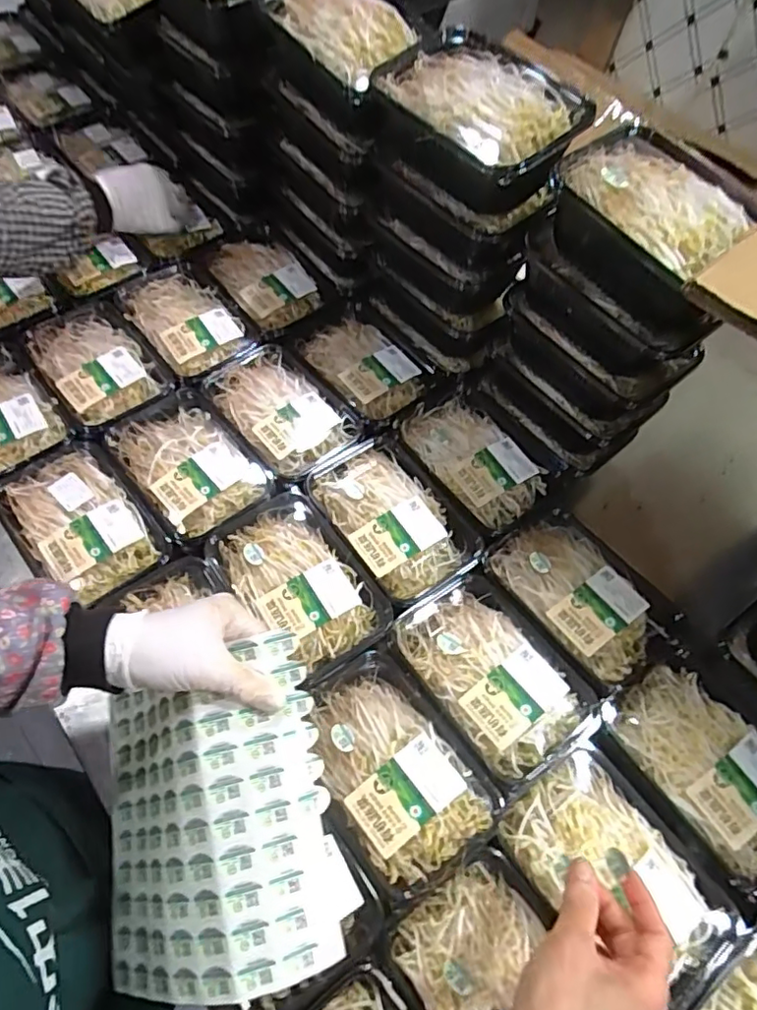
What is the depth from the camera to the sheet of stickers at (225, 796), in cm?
39.8
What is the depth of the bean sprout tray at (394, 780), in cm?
49.5
